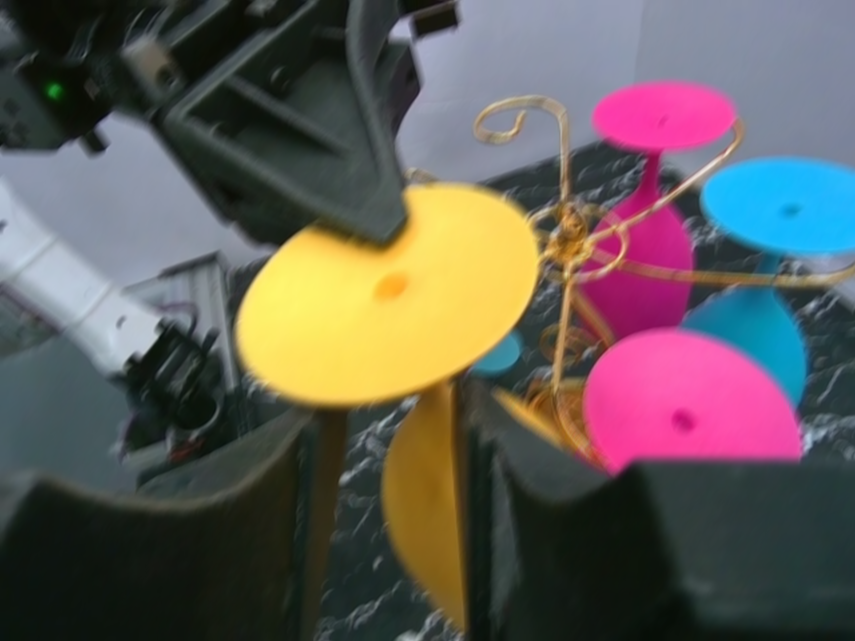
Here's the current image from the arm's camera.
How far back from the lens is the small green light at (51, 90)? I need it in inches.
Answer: That's 9.3 in.
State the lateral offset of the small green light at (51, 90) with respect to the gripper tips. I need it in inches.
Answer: Maybe 6.3 in to the left.
